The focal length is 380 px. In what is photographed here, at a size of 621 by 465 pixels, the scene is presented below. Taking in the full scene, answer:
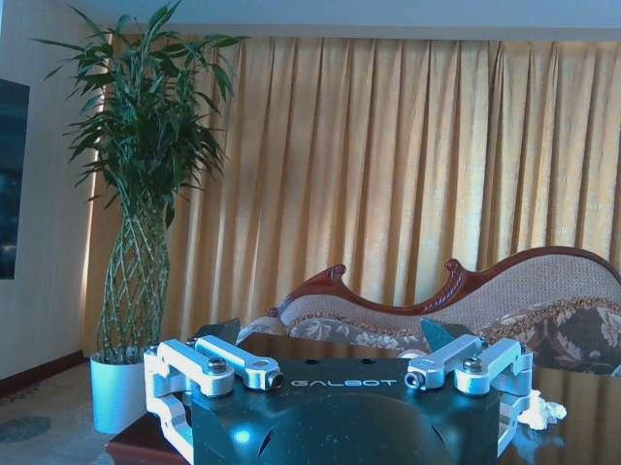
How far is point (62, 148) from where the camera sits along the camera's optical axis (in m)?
2.397

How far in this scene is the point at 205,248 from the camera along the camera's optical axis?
2624mm

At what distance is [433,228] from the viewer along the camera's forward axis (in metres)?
2.407

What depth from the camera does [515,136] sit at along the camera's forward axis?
2.379 m

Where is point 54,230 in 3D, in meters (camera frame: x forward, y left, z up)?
(2.395, 1.622, 0.046)

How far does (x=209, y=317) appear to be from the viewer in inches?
100.96

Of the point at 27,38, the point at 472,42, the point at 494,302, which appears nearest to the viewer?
the point at 494,302

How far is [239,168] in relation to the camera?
102.56 inches

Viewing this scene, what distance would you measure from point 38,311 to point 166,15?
1882 mm

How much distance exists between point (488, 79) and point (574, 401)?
232.0 centimetres

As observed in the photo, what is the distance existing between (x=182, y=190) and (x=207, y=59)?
3.028 feet

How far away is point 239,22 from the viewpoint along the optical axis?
2.332m

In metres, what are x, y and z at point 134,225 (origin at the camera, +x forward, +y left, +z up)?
(1.918, 0.893, 0.061)

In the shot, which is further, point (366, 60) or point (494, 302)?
point (366, 60)

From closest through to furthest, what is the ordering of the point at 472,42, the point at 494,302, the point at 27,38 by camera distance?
the point at 494,302 → the point at 27,38 → the point at 472,42

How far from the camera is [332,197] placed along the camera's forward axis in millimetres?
2510

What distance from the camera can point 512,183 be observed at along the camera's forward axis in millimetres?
2380

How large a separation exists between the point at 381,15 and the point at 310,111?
2.318 ft

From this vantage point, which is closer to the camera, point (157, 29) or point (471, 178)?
point (157, 29)

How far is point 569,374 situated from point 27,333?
8.836ft

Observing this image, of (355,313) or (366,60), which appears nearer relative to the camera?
(355,313)

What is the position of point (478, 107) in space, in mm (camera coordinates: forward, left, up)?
(2377, -1044, 817)

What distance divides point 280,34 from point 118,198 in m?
1.551
